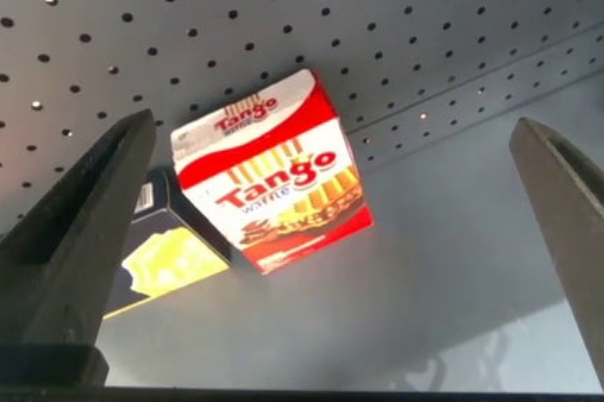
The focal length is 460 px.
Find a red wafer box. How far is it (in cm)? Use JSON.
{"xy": [266, 170], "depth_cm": 27.2}
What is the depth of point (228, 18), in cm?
25.2
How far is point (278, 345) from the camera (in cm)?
33.0
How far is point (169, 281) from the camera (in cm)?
37.2
